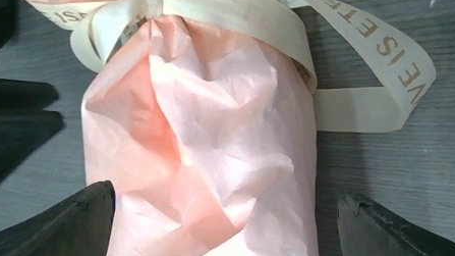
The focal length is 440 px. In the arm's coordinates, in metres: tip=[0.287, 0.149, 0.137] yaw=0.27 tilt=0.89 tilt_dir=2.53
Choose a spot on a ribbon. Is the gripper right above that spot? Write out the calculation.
Ribbon: pixel (240, 0)
Where the gripper would land: (363, 134)
Gap right in the picture ~ -0.047 m
Gap up in the picture ~ 0.070 m
Picture right, in the arm's axes = (cos(yaw), sin(yaw)) = (cos(0.27), sin(0.27)) = (0.964, 0.267)
Picture up, in the arm's axes = (-sin(yaw), cos(yaw)) = (-0.267, 0.964)
Move = gap right * picture right + gap up * picture up = -0.047 * (0.964, 0.267) + 0.070 * (-0.267, 0.964) = (-0.064, 0.055) m
Target = tip + move = (0.287, 0.149) + (-0.064, 0.055) = (0.223, 0.204) m
Length of the move = sqrt((-0.064)**2 + 0.055**2) = 0.084 m
Lined up (within 0.02 m)? 0.084 >= 0.02, so no
